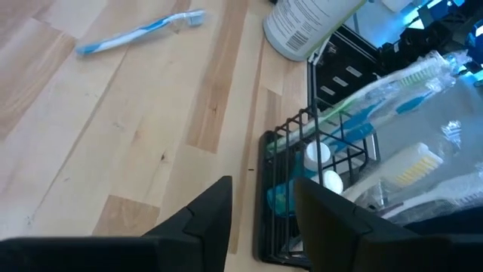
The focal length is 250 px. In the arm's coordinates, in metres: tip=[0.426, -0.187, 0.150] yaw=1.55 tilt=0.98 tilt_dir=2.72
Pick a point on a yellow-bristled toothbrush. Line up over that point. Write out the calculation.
Yellow-bristled toothbrush: at (415, 162)
Where the gripper would land: (170, 232)
Gap right in the image: about 0.080 m
Gap up in the image: about 0.017 m
Image right, in the arm's axes = (cos(yaw), sin(yaw)) = (cos(1.55), sin(1.55)) = (0.021, 1.000)
Image up, in the arm's axes = (-sin(yaw), cos(yaw)) = (-1.000, 0.021)
Move = gap right * image right + gap up * image up = 0.080 * (0.021, 1.000) + 0.017 * (-1.000, 0.021) = (-0.015, 0.080) m
New position = tip + move = (0.426, -0.187) + (-0.015, 0.080) = (0.411, -0.107) m
Length of the move = sqrt((-0.015)^2 + 0.080^2) = 0.081 m
Already lined up (within 0.02 m)? 0.081 >= 0.02, so no
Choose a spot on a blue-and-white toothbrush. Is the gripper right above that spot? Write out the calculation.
Blue-and-white toothbrush: at (193, 16)
Where the gripper would land: (170, 232)
Gap right in the image: about -0.018 m (as if seen from straight overhead; perspective puts the point's pixel right of the landing spot)
Gap up in the image: about 0.281 m
Image right, in the arm's axes = (cos(yaw), sin(yaw)) = (cos(1.55), sin(1.55)) = (0.021, 1.000)
Image up, in the arm's axes = (-sin(yaw), cos(yaw)) = (-1.000, 0.021)
Move = gap right * image right + gap up * image up = -0.018 * (0.021, 1.000) + 0.281 * (-1.000, 0.021) = (-0.281, -0.012) m
New position = tip + move = (0.426, -0.187) + (-0.281, -0.012) = (0.145, -0.199) m
Length of the move = sqrt((-0.281)^2 + (-0.012)^2) = 0.281 m
Lined up (within 0.02 m)? 0.281 >= 0.02, so no
